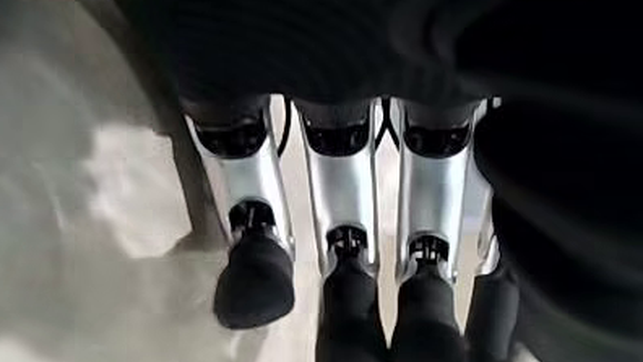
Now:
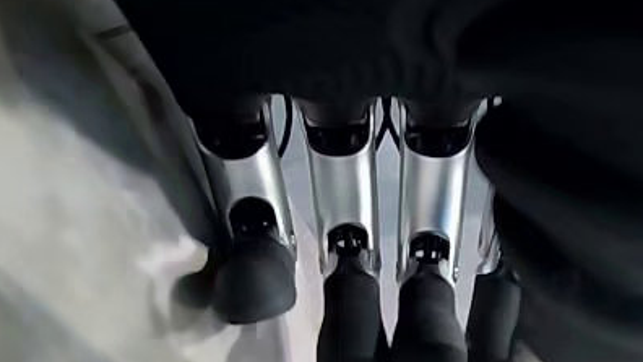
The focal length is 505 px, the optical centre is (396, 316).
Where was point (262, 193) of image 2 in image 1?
on the gripper
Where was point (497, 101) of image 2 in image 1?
on the gripper
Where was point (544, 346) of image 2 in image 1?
on the gripper
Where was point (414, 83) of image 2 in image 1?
on the gripper
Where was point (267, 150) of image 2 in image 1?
on the gripper
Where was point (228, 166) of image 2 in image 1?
on the gripper
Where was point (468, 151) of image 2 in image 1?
on the gripper
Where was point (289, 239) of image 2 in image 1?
on the gripper
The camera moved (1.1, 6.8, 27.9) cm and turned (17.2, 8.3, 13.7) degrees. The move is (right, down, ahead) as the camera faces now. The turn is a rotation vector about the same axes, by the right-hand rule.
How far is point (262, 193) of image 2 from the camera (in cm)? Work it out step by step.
Same point in image 1: it moves with the camera, so can't triangulate
Depth by eye ≈ 12.5 cm
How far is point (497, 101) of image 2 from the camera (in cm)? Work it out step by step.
Same point in image 1: it moves with the camera, so can't triangulate
Depth by eye ≈ 6.8 cm
